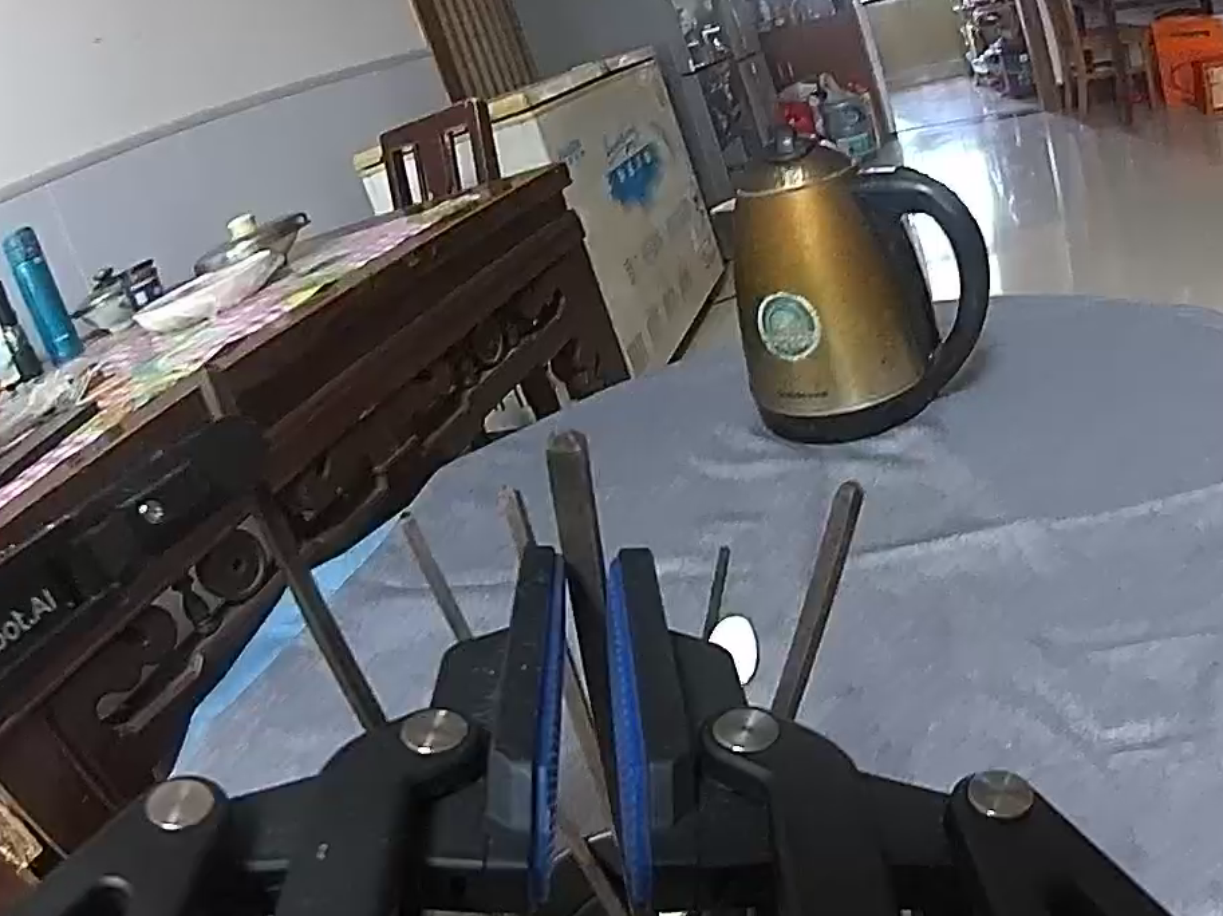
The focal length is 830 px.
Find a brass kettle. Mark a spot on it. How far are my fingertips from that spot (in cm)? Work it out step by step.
Where the fingertips would meet: pixel (578, 581), depth ~ 12.9 cm
Brass kettle: pixel (843, 350), depth ~ 57.7 cm
Forward = object depth - fingertip depth = 57.7 - 12.9 = 44.8 cm
Right of the fingertips ~ 19.6 cm
Down from the fingertips ~ -4.0 cm
Straight-line distance = sqrt(forward**2 + right**2 + down**2) = sqrt(44.8**2 + 19.6**2 + (-4.0)**2) = 49.1 cm
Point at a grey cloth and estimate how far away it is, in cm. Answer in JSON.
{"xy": [1141, 573], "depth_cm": 35.8}
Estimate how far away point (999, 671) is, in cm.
34.9
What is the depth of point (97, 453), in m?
0.524
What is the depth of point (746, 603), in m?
0.475
